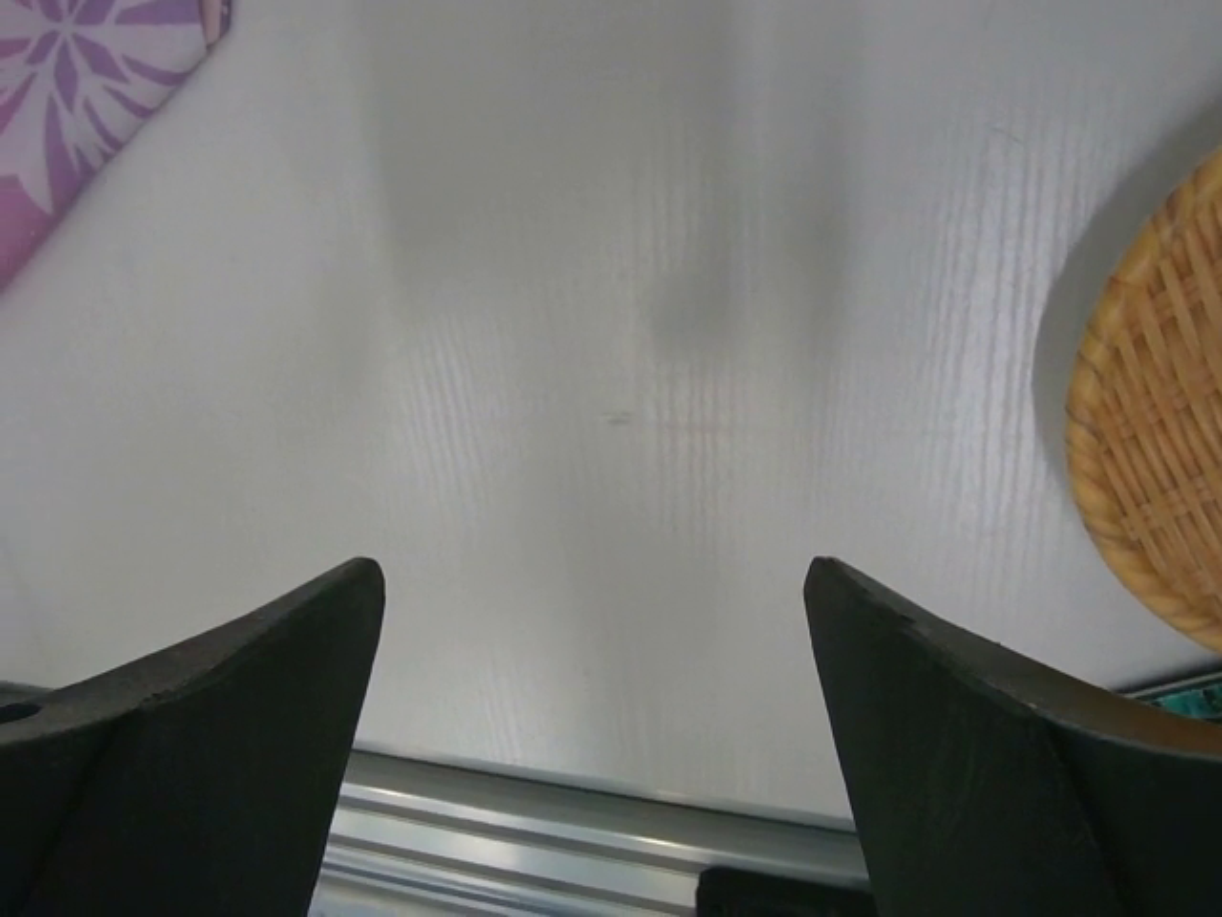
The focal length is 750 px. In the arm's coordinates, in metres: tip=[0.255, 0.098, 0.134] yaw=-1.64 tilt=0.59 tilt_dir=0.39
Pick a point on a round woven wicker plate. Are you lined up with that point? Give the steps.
Round woven wicker plate: pixel (1142, 430)
Where the gripper would land: (694, 409)
Gap right in the picture ~ 0.129 m
Gap up in the picture ~ 0.010 m (as if seen from straight overhead; perspective puts the point's pixel below the landing spot)
Picture right, in the arm's axes = (cos(yaw), sin(yaw)) = (cos(-1.64), sin(-1.64)) = (-0.069, -0.998)
Picture up, in the arm's axes = (-sin(yaw), cos(yaw)) = (0.998, -0.069)
Move = gap right * picture right + gap up * picture up = 0.129 * (-0.069, -0.998) + 0.010 * (0.998, -0.069) = (0.001, -0.129) m
New position = tip + move = (0.255, 0.098) + (0.001, -0.129) = (0.256, -0.031) m
Length of the move = sqrt(0.001**2 + (-0.129)**2) = 0.129 m
Lined up (within 0.02 m)? 0.129 >= 0.02, so no
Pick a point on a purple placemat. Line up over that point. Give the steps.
Purple placemat: pixel (90, 67)
Where the gripper would land: (694, 409)
Gap right in the picture ~ -0.224 m
Gap up in the picture ~ 0.110 m
Picture right, in the arm's axes = (cos(yaw), sin(yaw)) = (cos(-1.64), sin(-1.64)) = (-0.069, -0.998)
Picture up, in the arm's axes = (-sin(yaw), cos(yaw)) = (0.998, -0.069)
Move = gap right * picture right + gap up * picture up = -0.224 * (-0.069, -0.998) + 0.110 * (0.998, -0.069) = (0.125, 0.216) m
New position = tip + move = (0.255, 0.098) + (0.125, 0.216) = (0.380, 0.314) m
Length of the move = sqrt(0.125**2 + 0.216**2) = 0.250 m
Lined up before moving (within 0.02 m)? 0.250 >= 0.02, so no
